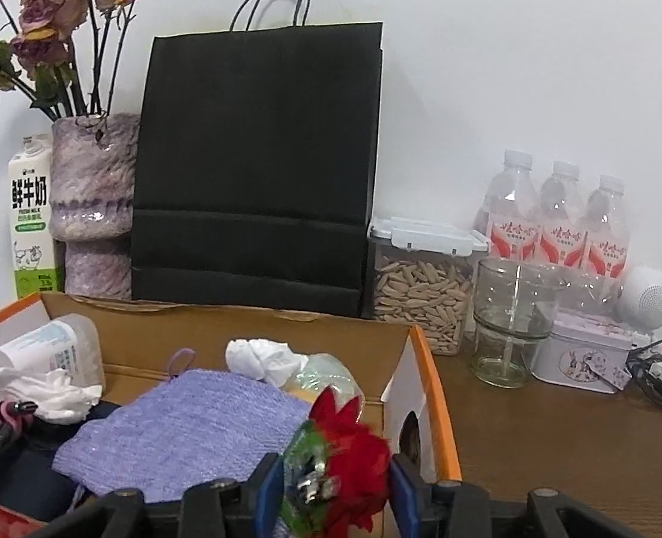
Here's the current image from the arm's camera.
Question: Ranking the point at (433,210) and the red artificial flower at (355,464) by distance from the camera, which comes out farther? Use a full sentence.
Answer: Between the point at (433,210) and the red artificial flower at (355,464), the one lying at greater depth is the point at (433,210).

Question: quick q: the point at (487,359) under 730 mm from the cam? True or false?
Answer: true

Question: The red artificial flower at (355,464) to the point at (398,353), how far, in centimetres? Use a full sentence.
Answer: The distance of the red artificial flower at (355,464) from the point at (398,353) is about 20.4 cm.

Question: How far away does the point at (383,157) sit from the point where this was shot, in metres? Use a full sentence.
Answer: The distance between the lens and the point at (383,157) is 0.515 m.

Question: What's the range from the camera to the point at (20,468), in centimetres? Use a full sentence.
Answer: The range from the camera to the point at (20,468) is 17.4 cm.

